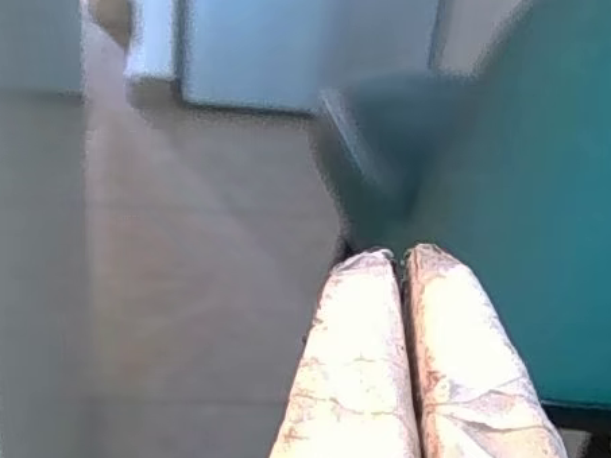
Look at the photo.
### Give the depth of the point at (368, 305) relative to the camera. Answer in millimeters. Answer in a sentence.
Measured from the camera, the point at (368, 305) is 118 millimeters away.

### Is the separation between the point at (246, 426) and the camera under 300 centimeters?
Yes.

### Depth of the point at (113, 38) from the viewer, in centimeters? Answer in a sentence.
The depth of the point at (113, 38) is 271.3 centimeters.

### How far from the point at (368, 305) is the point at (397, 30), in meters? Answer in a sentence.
The 3D distance between the point at (397, 30) and the point at (368, 305) comes to 2.167 meters.

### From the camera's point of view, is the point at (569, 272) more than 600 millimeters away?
No.

